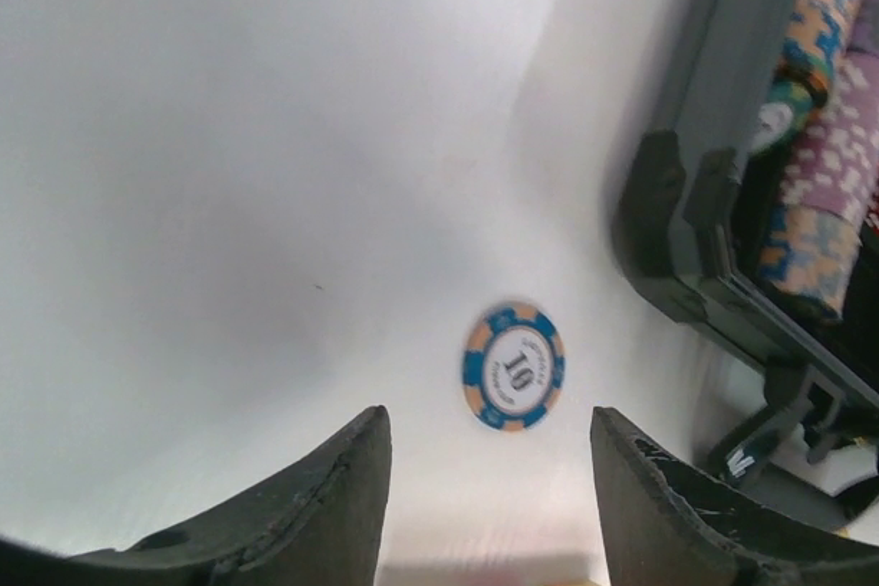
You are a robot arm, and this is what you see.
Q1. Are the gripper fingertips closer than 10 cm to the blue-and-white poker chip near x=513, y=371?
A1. yes

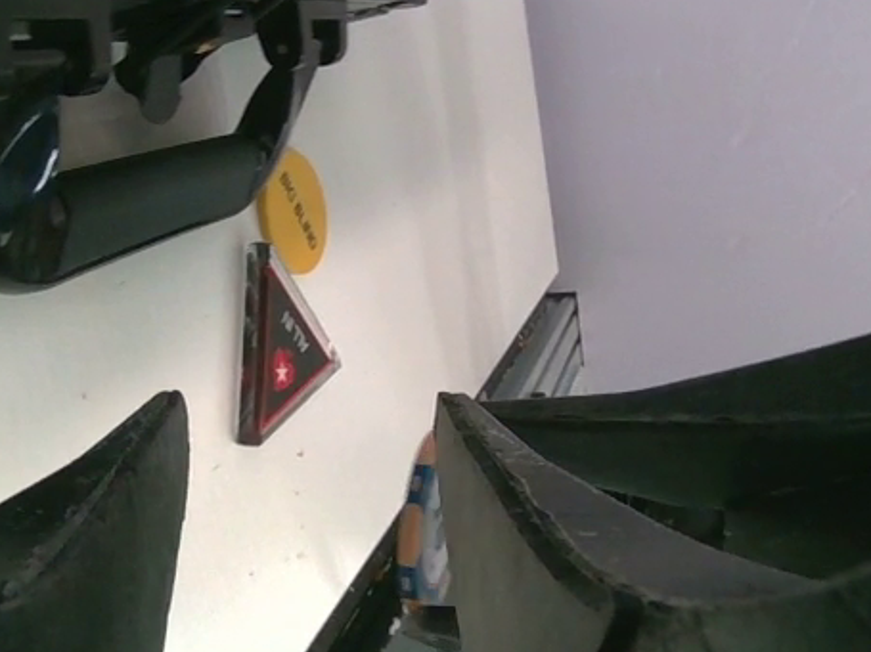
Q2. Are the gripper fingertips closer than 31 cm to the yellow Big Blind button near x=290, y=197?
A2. yes

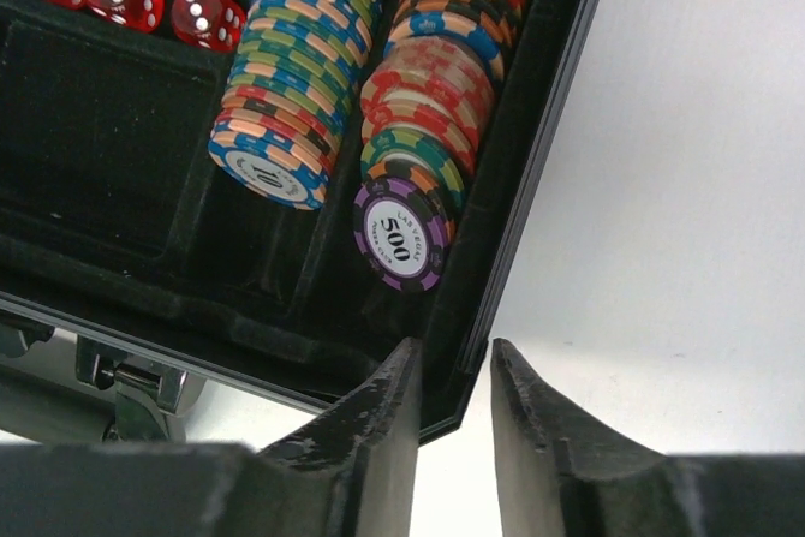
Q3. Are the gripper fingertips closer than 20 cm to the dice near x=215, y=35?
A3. yes

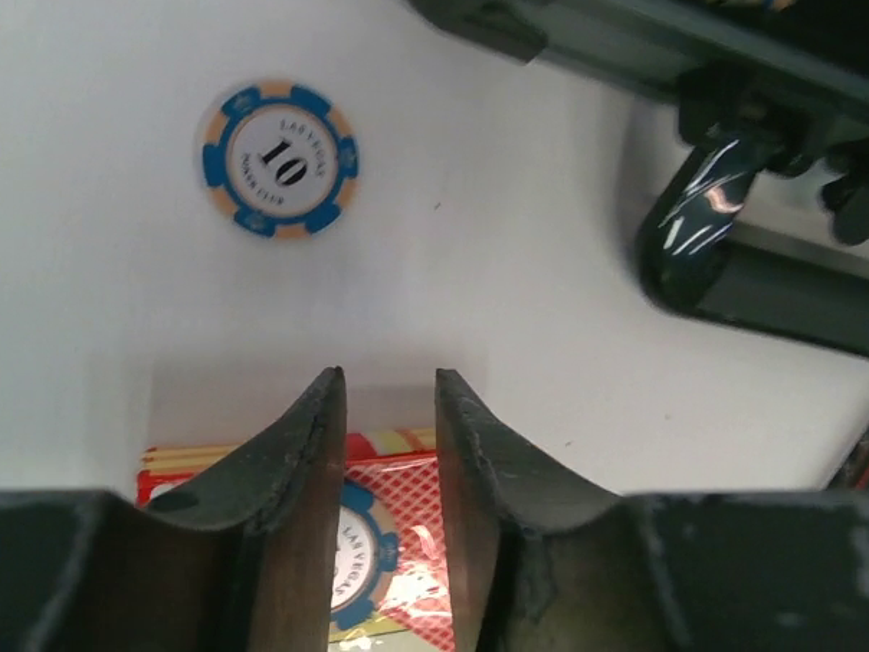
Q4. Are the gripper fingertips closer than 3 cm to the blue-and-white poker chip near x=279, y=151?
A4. no

